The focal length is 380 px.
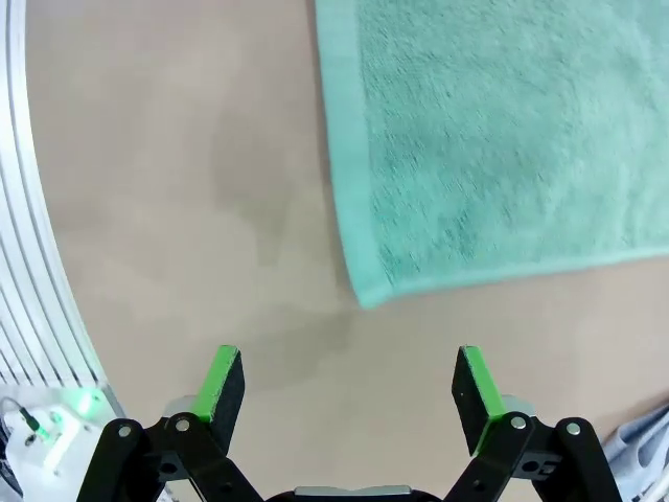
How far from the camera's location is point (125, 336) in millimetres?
183

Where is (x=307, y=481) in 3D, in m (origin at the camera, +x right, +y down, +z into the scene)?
(-0.021, 0.161, 0.241)

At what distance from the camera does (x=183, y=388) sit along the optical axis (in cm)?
19.9

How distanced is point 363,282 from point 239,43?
0.12 meters

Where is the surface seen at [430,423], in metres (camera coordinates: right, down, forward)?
(0.061, 0.107, 0.228)

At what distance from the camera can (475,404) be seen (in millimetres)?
104

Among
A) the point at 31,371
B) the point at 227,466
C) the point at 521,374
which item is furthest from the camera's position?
the point at 31,371

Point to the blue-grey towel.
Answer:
(645, 460)

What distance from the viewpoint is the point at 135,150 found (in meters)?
0.15

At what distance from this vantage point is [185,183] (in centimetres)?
15.7

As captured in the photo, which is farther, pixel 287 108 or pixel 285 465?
pixel 285 465

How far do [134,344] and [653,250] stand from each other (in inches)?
13.26

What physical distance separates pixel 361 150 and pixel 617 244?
172 mm

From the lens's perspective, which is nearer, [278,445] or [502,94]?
[502,94]

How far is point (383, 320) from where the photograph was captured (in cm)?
19.3

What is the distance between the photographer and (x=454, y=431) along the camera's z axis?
0.769 feet

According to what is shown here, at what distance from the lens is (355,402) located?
8.38 inches

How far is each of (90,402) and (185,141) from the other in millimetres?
374
